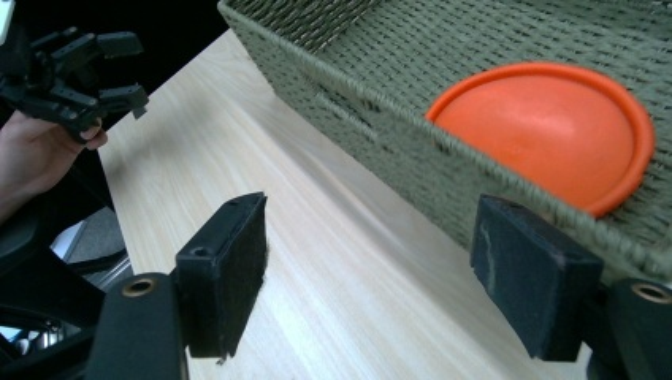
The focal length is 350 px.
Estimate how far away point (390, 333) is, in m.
0.237
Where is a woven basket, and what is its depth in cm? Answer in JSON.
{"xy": [360, 59], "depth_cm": 39.4}
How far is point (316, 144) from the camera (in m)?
0.358
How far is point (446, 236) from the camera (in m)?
0.256
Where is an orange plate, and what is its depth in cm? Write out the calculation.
Location: (547, 114)
Edges: (477, 74), (642, 172)
Size in pixels = sqrt((642 - 477)**2 + (172 - 74)**2) = 192 px
Actual size ~ 13.3 cm
Depth = focal length * actual size / size in pixels = 350 * 13.3 / 192 = 24.2 cm
